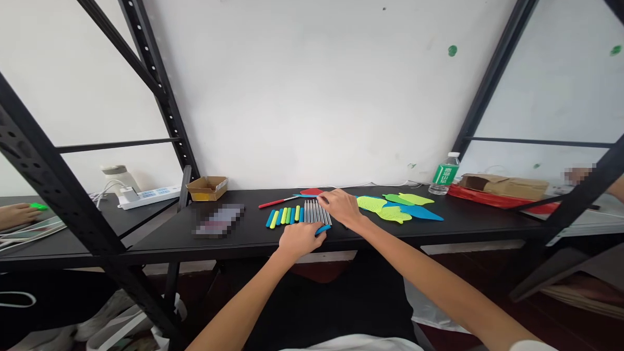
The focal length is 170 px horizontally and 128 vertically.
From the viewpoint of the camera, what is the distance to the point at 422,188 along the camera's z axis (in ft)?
2.61

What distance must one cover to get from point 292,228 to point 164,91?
2.253 ft

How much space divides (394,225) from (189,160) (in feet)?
2.62

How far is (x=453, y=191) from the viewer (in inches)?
27.05

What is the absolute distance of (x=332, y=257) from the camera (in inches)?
42.87

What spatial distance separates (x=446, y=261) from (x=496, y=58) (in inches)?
60.38

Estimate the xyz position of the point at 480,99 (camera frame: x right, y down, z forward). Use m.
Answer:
(0.635, -0.376, 0.656)

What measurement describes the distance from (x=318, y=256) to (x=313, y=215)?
79.4cm

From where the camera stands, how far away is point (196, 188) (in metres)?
0.57

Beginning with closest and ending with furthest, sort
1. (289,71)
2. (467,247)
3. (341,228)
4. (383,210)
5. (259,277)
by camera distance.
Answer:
(259,277)
(341,228)
(383,210)
(289,71)
(467,247)

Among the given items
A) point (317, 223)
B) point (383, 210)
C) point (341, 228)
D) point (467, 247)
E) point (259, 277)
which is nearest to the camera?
point (259, 277)

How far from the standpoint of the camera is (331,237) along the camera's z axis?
444mm

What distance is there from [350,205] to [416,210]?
0.29 m

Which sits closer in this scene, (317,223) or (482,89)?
(317,223)

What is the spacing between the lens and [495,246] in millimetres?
1221

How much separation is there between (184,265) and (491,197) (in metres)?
1.58

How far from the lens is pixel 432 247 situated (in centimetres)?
129.8

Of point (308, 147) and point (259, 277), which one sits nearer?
point (259, 277)

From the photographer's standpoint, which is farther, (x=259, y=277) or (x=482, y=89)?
(x=482, y=89)

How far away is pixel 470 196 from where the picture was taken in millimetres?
654

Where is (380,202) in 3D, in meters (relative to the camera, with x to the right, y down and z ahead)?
(0.246, 0.129, 0.600)

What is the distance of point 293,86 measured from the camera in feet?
2.10

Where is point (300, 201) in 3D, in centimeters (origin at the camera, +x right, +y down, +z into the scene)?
(-4.3, 12.7, 59.8)
